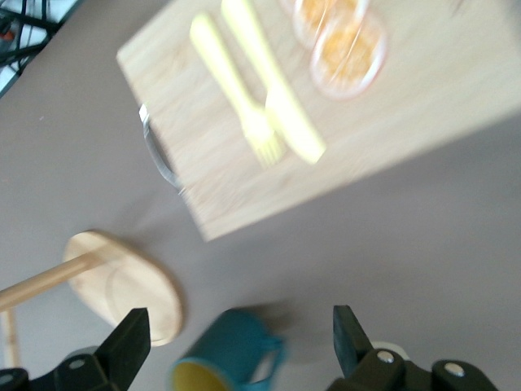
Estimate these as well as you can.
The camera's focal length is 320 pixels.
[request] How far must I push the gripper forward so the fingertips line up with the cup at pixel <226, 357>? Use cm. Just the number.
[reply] 13.7
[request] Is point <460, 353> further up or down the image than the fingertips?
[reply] down
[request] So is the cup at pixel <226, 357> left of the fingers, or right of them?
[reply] left
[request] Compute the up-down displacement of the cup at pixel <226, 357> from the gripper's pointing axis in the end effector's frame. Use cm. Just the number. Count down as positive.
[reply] 11.7
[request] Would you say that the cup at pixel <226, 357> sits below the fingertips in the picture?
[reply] yes
